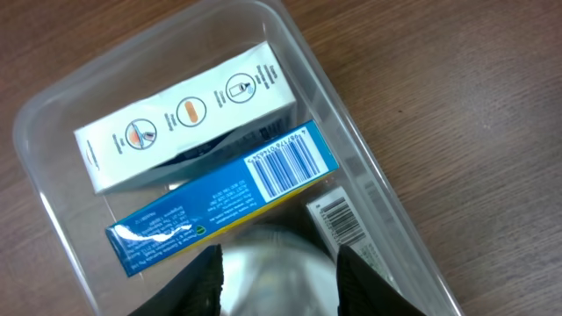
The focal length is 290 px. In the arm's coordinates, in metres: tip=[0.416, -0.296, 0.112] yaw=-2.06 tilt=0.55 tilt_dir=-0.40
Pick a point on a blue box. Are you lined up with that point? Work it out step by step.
Blue box: pixel (215, 202)
Going straight down, the gripper lands at: (288, 221)
Gap right in the image: about -0.031 m
Gap up in the image: about 0.016 m
Image right, in the arm's axes = (cos(yaw), sin(yaw)) = (cos(-2.06), sin(-2.06)) = (-0.470, -0.883)
Image up, in the arm's axes = (-sin(yaw), cos(yaw)) = (0.883, -0.470)
Move = gap right * image right + gap up * image up = -0.031 * (-0.470, -0.883) + 0.016 * (0.883, -0.470) = (0.029, 0.020) m
Target = tip + move = (0.416, -0.296) + (0.029, 0.020) = (0.445, -0.276) m
Length of the move = sqrt(0.029^2 + 0.020^2) = 0.035 m
Lined up (within 0.02 m)? 0.035 >= 0.02, so no
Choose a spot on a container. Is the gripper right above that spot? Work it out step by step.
Container: pixel (199, 38)
Going straight down, the gripper lands at: (288, 221)
Gap right in the image: about -0.072 m
Gap up in the image: about 0.140 m
Image right, in the arm's axes = (cos(yaw), sin(yaw)) = (cos(-2.06), sin(-2.06)) = (-0.470, -0.883)
Image up, in the arm's axes = (-sin(yaw), cos(yaw)) = (0.883, -0.470)
Move = gap right * image right + gap up * image up = -0.072 * (-0.470, -0.883) + 0.140 * (0.883, -0.470) = (0.157, -0.002) m
Target = tip + move = (0.416, -0.296) + (0.157, -0.002) = (0.573, -0.298) m
Length of the move = sqrt(0.157^2 + (-0.002)^2) = 0.157 m
Lined up (within 0.02 m)? 0.157 >= 0.02, so no
